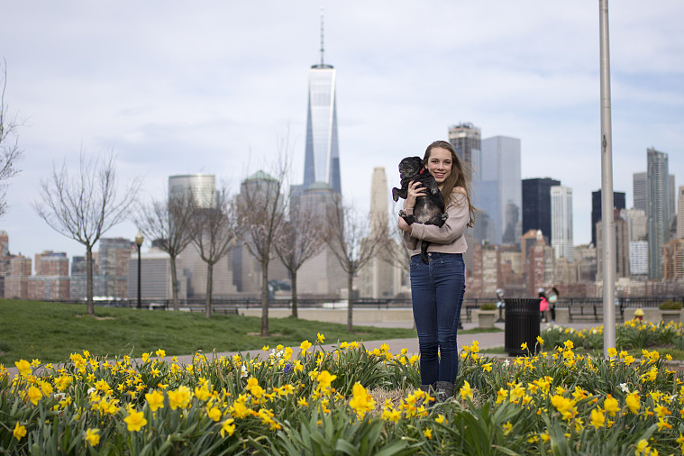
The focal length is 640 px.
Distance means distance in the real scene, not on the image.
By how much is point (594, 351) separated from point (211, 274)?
18551mm

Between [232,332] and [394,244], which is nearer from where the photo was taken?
[232,332]

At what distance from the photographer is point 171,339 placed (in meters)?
14.5

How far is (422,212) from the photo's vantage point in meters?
4.65

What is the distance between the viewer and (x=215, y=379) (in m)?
4.75

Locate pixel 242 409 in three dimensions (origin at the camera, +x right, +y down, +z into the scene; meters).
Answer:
(-0.50, 0.92, 3.23)

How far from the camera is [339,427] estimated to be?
306 centimetres

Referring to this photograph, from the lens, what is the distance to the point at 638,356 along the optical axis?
10269 mm

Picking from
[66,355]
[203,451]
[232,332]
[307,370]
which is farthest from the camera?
[232,332]

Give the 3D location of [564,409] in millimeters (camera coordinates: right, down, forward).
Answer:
(1129, 922, 3251)

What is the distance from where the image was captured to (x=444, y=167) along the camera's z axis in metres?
4.88

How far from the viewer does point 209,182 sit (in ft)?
124

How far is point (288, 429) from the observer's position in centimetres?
332

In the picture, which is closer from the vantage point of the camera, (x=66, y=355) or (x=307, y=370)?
(x=307, y=370)

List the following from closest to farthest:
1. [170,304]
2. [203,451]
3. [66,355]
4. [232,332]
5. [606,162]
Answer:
[203,451], [606,162], [66,355], [232,332], [170,304]

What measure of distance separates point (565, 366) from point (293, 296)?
72.9 feet

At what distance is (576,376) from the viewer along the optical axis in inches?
214

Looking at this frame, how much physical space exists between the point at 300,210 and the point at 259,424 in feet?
108

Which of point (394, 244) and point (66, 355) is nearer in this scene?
point (66, 355)

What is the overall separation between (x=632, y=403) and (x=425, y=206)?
1936mm

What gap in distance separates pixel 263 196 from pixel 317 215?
30.0ft

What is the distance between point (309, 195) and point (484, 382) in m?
42.5

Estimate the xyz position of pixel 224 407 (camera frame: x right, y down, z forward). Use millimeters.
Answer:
(-647, 992, 3516)
